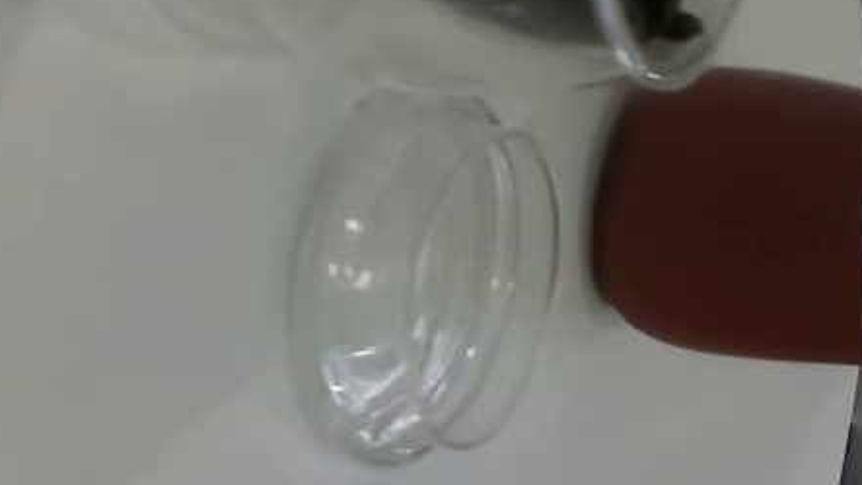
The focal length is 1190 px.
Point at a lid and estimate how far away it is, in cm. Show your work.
Location: (427, 240)
Edges: (400, 463), (443, 99)
Size in pixels = √((443 − 400)² + (463 − 99)²) = 367 px
True size ≈ 9.0 cm
Depth = focal length × true size ÷ size in pixels = 1190 × 9.0 ÷ 367 = 29.2 cm
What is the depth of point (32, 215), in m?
0.182
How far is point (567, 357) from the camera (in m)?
0.378
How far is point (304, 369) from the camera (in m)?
0.252
